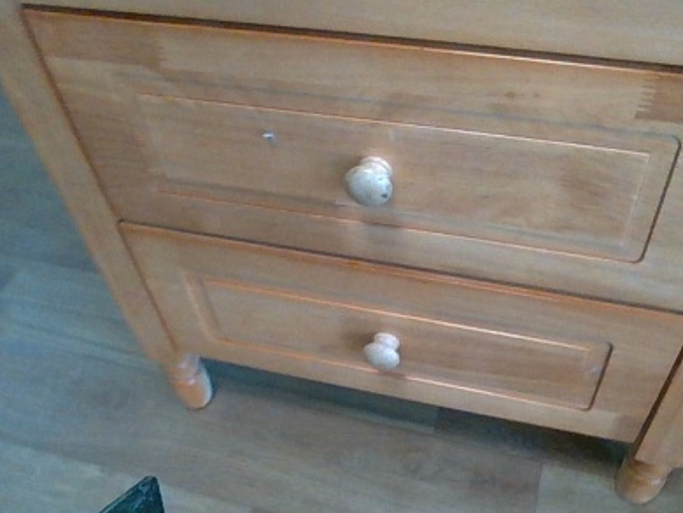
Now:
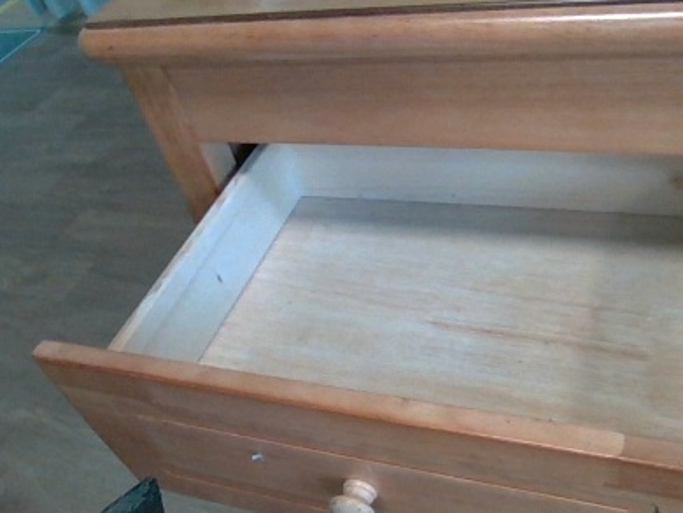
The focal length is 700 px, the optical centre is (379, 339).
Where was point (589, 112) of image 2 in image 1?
out of view
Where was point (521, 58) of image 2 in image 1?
out of view
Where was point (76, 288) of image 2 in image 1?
out of view
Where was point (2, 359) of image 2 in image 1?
out of view
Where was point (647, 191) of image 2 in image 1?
hidden
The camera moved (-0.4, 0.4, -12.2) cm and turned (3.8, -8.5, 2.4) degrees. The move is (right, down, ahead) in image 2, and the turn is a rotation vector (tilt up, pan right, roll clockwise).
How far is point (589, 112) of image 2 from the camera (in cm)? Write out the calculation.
Same point in image 1: out of view, so can't triangulate
Depth by eye: about 38.7 cm
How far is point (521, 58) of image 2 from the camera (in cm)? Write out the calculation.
Same point in image 1: out of view, so can't triangulate
Depth by eye: about 37.5 cm
